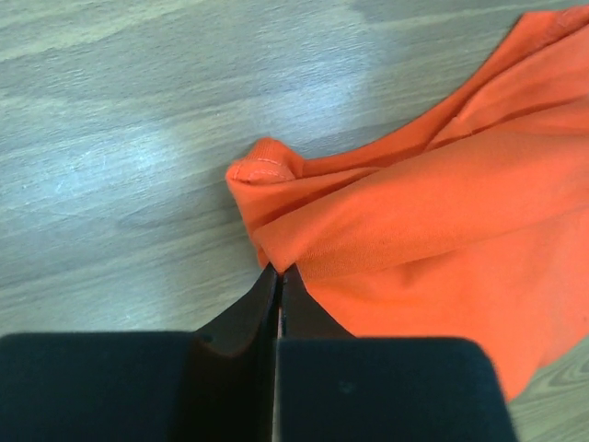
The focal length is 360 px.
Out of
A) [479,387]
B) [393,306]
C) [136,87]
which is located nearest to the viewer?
[479,387]

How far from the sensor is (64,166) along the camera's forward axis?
0.161 metres

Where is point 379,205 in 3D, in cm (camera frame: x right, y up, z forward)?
(3.4, 0.8, 14.9)

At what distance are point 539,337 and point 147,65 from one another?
10.34 inches

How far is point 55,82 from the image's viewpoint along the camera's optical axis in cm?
15.3

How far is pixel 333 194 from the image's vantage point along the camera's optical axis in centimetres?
15.0

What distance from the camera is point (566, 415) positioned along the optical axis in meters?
0.284

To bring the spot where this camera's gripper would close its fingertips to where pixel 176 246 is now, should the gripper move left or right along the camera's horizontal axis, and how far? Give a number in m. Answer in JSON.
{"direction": "left", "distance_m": 0.054}

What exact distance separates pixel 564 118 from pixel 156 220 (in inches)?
8.47

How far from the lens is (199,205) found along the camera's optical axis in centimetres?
17.9

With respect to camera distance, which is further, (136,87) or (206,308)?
(206,308)

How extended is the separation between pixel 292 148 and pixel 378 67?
6.2 centimetres

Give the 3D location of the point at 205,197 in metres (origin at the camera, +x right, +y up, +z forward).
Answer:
(-0.045, 0.014, 0.179)

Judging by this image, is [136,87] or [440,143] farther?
[440,143]

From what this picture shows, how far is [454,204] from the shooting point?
0.510 feet

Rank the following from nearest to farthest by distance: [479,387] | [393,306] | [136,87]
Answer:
[479,387], [136,87], [393,306]

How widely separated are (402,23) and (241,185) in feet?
0.388

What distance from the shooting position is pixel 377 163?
19.4 centimetres

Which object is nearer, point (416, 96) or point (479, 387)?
point (479, 387)

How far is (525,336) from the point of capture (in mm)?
211

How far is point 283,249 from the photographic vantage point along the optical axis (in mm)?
137

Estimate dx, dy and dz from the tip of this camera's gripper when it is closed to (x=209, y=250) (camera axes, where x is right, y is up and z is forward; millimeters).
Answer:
(-39, 6, 36)

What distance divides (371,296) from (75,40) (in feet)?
0.573

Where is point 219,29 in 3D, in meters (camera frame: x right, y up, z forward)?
(-0.036, 0.090, 0.164)

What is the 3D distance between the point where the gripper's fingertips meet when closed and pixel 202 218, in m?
0.056

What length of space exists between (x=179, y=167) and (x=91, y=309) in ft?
0.274

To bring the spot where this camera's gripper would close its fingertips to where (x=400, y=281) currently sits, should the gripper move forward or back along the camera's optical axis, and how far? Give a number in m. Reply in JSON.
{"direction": "forward", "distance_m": 0.028}
